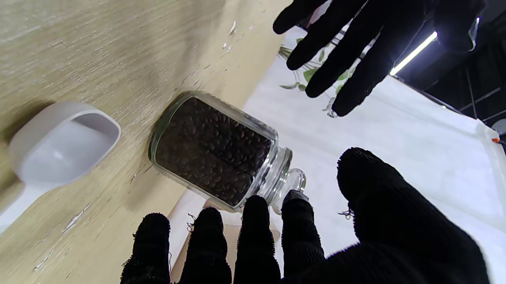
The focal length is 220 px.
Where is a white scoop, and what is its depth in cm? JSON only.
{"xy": [59, 145], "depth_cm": 11.3}
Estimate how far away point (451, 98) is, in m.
3.180
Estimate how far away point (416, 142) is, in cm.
87.4
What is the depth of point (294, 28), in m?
1.008
